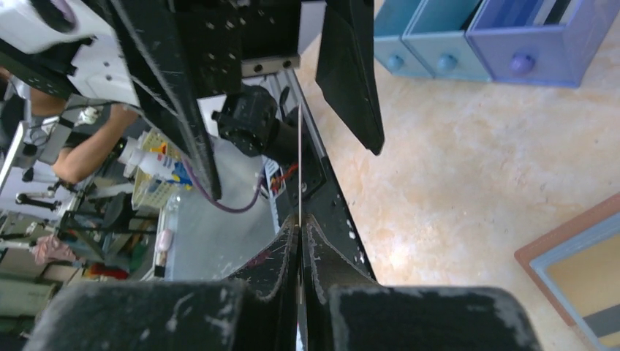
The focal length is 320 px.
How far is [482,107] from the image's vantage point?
32.5cm

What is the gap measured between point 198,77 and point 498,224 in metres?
0.265

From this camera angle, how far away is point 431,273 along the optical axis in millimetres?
301

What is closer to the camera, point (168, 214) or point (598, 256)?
point (598, 256)

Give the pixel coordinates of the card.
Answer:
(300,161)

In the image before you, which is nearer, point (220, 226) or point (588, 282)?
point (588, 282)

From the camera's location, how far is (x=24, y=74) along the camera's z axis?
14.89 inches

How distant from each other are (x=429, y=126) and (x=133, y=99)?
1.263ft

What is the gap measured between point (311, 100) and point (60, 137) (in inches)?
22.95

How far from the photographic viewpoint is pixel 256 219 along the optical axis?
1.809 ft

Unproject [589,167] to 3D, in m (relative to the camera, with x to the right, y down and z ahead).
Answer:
(0.216, -0.008, 0.242)

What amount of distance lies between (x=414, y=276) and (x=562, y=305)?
0.396ft

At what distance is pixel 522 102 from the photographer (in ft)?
0.977

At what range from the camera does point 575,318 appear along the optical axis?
207mm

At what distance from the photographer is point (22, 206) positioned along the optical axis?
2583 millimetres

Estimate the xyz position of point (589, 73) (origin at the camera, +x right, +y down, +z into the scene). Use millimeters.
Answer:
(238, -89, 266)

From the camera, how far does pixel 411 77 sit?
41.4cm

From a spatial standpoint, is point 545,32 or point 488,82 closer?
point 545,32
